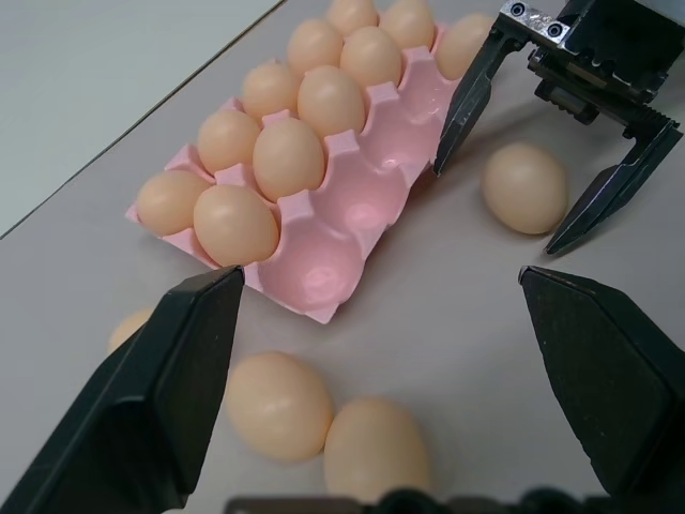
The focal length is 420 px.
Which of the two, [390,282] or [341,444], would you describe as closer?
[341,444]

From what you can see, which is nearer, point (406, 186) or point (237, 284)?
point (237, 284)

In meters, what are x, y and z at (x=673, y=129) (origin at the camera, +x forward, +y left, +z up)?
(0.175, -0.140, 0.055)

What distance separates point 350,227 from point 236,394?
0.101 meters

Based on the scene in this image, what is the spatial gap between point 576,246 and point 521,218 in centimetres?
3.1

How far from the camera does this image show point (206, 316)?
76 mm

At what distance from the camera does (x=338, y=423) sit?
6.26 inches

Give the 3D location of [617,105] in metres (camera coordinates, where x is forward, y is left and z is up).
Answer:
(0.188, -0.125, 0.069)

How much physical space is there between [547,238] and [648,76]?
8.1 centimetres

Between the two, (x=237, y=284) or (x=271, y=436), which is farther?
(x=271, y=436)

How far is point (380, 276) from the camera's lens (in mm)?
218

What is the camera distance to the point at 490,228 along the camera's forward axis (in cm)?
22.2

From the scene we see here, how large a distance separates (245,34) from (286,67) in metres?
0.138

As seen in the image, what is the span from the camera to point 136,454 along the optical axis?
2.38 inches

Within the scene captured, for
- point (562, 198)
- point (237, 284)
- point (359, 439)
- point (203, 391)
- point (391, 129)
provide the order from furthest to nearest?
1. point (391, 129)
2. point (562, 198)
3. point (359, 439)
4. point (237, 284)
5. point (203, 391)

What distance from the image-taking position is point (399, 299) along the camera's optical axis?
0.210m

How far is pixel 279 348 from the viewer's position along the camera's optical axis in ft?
0.678

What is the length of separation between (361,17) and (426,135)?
110 mm

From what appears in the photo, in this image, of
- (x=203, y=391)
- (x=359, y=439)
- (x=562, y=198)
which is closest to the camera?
(x=203, y=391)

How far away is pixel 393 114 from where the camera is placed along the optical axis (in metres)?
0.241

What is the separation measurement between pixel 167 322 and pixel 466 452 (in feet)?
0.473

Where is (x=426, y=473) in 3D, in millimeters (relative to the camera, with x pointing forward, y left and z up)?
(152, -31, -78)

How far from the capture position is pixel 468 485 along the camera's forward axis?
16.2cm
